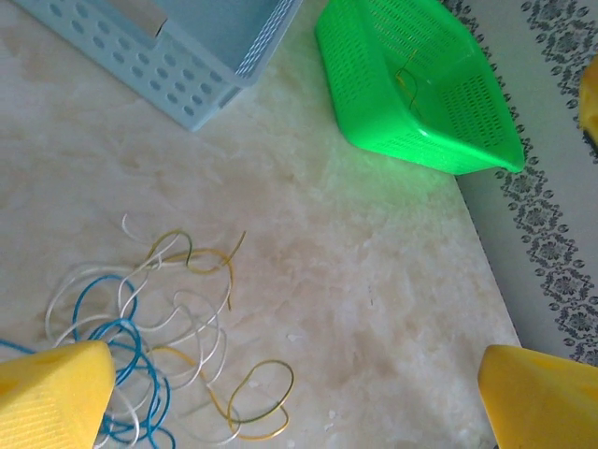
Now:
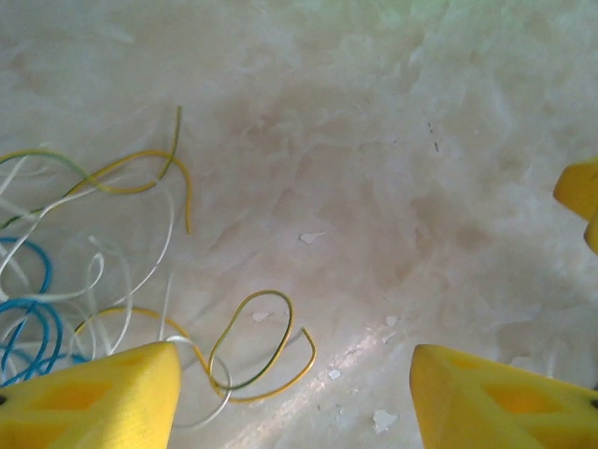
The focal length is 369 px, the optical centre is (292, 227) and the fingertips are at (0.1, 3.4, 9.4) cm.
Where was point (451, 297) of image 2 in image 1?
[369, 408]
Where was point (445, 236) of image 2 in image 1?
[370, 362]
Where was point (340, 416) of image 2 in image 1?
out of view
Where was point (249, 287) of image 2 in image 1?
[251, 360]
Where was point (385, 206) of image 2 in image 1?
[339, 331]
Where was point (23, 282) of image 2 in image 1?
[119, 310]
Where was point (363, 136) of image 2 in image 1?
[332, 281]
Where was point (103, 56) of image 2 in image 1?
[203, 187]
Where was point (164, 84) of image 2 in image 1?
[233, 214]
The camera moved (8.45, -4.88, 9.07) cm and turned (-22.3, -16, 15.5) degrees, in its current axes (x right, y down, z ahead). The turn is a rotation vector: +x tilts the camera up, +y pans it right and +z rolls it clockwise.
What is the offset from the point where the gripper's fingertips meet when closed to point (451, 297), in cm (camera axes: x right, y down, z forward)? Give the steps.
In image 1: (369, 408)
Lens distortion: small
With the camera's turn undone = (369, 408) rotated by (22.3, 16, -15.5) degrees = (501, 222)
Shift in y = 222 − 297 = -75 px
Pixels from centre = 222 − 227 = -5 px
Depth = (focal length × move down − pixels from centre × move ahead) ÷ shift = (369 × (-4.88) − (-5) × 9.07) ÷ (-75) = (-1800.72 − (-45.35)) ÷ (-75) = -1755.37 ÷ (-75) = 23.4 cm
Right of the camera = (x − centre x) × depth ÷ focal length = (451 − 292) × 23.4 ÷ 369 = 10.1 cm
Down from the camera = (y − centre y) × depth ÷ focal length = (297 − 227) × 23.4 ÷ 369 = 4.4 cm
From the fingertips = (right, down, depth) − fingertips = (10.1, 4.4, 23.4) − (0.1, 3.4, 9.4) = (10.0, 1.0, 14.0) cm
If I closed now, would that point be between the fingertips? no
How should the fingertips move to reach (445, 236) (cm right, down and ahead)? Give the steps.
In image 1: (370, 362)
Lens distortion: small
With the camera's turn undone = (370, 362) rotated by (22.3, 16, -15.5) degrees = (497, 178)
Shift in y = 178 − 236 = -58 px
Pixels from centre = 178 − 227 = -49 px
Depth = (focal length × move down − pixels from centre × move ahead) ÷ shift = (369 × (-4.88) − (-49) × 9.07) ÷ (-58) = (-1800.72 − (-444.43)) ÷ (-58) = -1356.29 ÷ (-58) = 23.4 cm
Right of the camera = (x − centre x) × depth ÷ focal length = (445 − 292) × 23.4 ÷ 369 = 9.7 cm
Down from the camera = (y − centre y) × depth ÷ focal length = (236 − 227) × 23.4 ÷ 369 = 0.6 cm
From the fingertips = (right, down, depth) − fingertips = (9.7, 0.6, 23.4) − (0.1, 3.4, 9.4) = (9.6, -2.8, 14.0) cm
If I closed now, would that point be between the fingertips? no
